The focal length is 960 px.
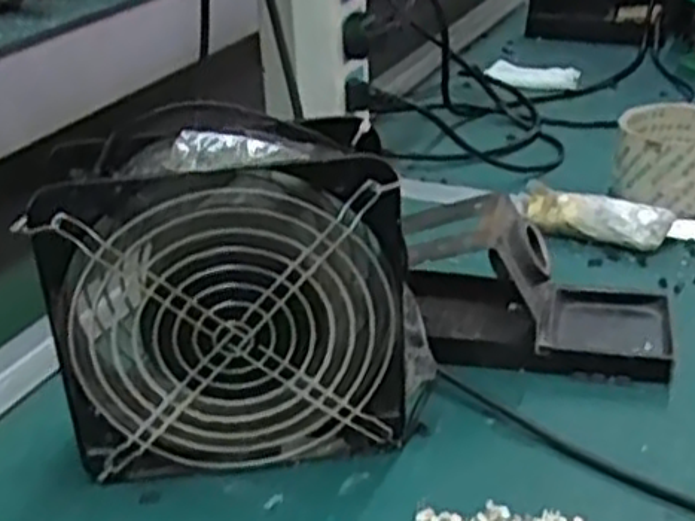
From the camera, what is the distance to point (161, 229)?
0.39 meters

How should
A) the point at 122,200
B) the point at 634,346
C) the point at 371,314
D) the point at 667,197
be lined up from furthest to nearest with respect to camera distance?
1. the point at 667,197
2. the point at 634,346
3. the point at 371,314
4. the point at 122,200

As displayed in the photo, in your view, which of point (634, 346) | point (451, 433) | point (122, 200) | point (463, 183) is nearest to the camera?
point (122, 200)

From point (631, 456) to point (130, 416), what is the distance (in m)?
0.23

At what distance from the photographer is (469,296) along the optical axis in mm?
567

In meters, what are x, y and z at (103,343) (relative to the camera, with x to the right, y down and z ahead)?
(-0.104, 0.035, 0.413)

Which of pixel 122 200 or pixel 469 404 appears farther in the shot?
pixel 469 404

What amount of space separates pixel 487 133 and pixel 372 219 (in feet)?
1.46

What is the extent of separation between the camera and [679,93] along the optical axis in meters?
0.90

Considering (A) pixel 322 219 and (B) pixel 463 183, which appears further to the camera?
(B) pixel 463 183

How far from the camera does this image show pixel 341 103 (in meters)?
0.69

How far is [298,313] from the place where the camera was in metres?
0.41

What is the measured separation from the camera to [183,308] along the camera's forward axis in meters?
0.41

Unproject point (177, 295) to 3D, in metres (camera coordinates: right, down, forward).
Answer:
(-0.071, 0.015, 0.403)

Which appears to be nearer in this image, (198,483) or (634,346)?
(198,483)

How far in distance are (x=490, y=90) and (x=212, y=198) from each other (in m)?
0.55

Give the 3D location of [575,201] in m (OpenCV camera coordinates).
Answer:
(0.149, -0.039, 0.628)

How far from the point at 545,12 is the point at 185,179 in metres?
0.82

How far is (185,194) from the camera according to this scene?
38.5 centimetres

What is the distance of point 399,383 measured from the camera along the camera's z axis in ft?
1.46

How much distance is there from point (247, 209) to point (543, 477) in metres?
0.18

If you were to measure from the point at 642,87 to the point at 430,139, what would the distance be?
11.17 inches

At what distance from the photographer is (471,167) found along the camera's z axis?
73.7cm
